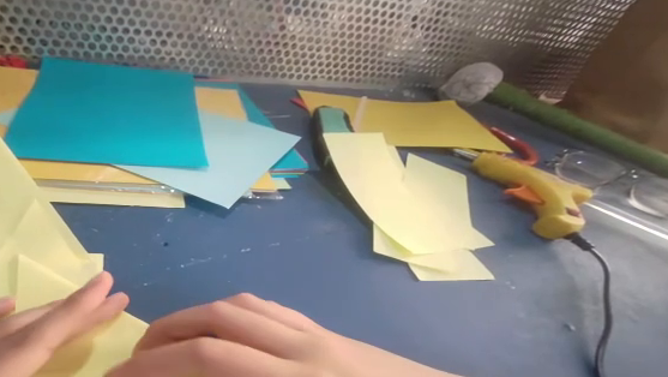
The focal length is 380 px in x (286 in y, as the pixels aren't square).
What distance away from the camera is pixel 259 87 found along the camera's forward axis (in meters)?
0.485

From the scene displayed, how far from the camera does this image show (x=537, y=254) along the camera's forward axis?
34.6 cm

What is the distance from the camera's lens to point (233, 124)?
0.362m

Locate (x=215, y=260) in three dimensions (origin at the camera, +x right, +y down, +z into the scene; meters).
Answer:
(-0.066, 0.053, 0.212)

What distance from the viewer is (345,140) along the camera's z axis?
35.0 centimetres

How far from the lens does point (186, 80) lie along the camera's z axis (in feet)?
1.362

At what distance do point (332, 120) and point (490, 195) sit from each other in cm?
17.0

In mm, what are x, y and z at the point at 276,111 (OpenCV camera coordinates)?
(-62, -104, 435)

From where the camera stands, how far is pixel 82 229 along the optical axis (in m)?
0.195

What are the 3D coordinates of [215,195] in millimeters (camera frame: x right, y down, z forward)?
(-77, 3, 256)

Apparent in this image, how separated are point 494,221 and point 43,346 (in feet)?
1.160

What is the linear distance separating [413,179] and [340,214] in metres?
0.105

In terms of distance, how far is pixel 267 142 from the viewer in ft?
1.140

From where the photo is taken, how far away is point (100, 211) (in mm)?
215

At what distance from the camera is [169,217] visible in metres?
0.233

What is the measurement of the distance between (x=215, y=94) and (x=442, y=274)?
0.313 metres
